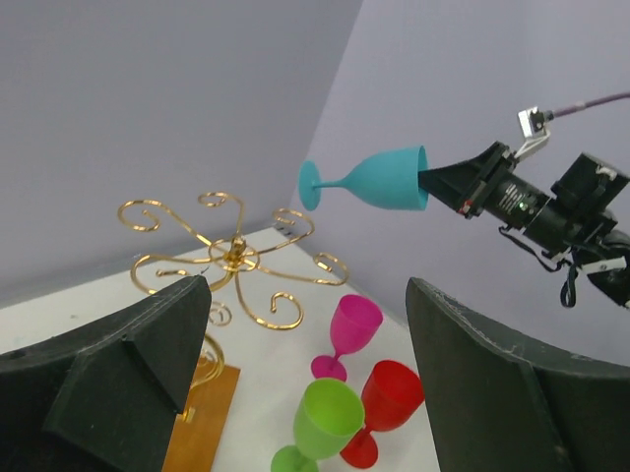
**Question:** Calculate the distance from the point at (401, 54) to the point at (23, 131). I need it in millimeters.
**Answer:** 738 millimeters

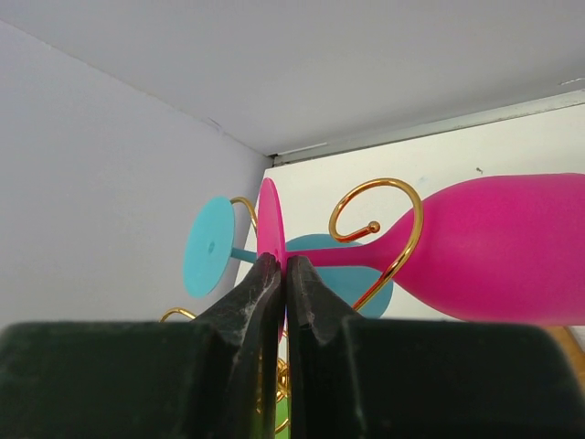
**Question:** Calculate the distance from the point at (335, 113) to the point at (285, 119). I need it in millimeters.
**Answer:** 114 millimeters

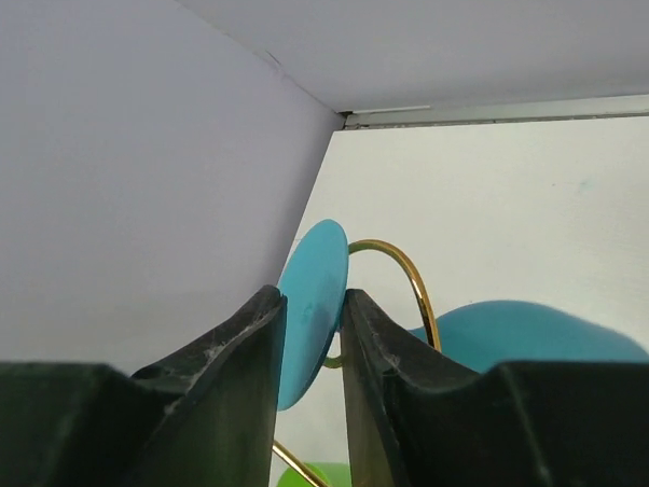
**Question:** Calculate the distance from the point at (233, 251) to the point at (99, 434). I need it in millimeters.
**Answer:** 710 millimeters

